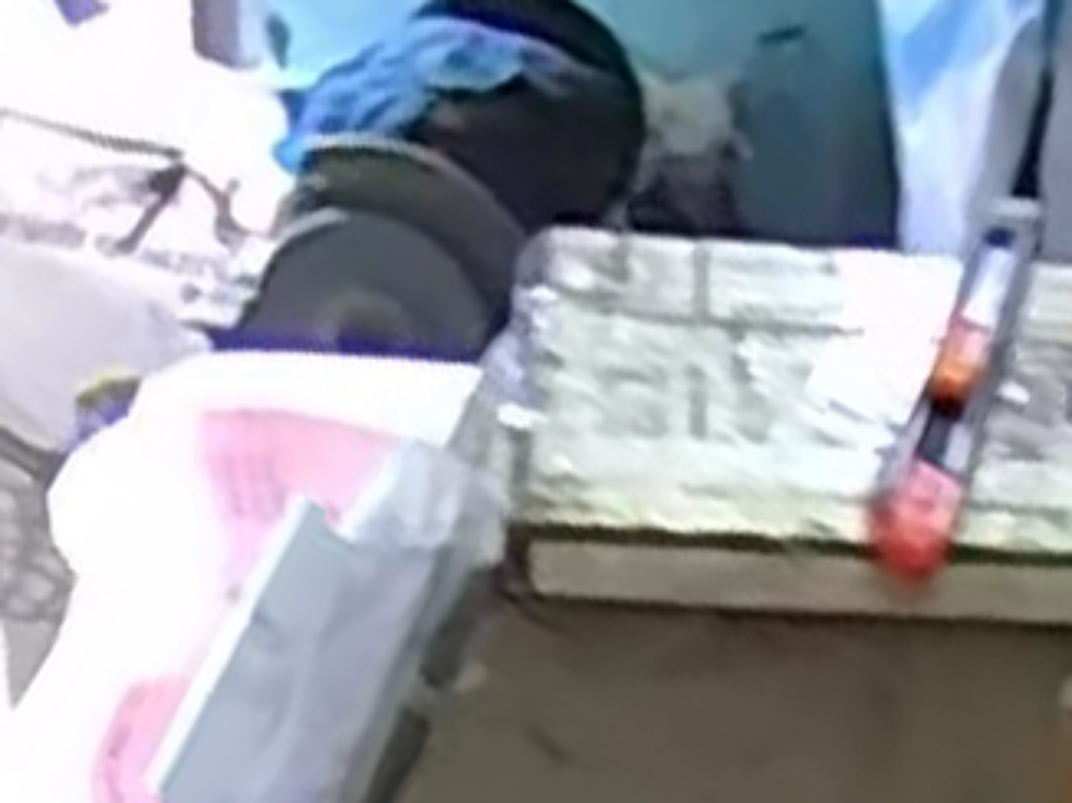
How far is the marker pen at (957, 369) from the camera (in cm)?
50.8
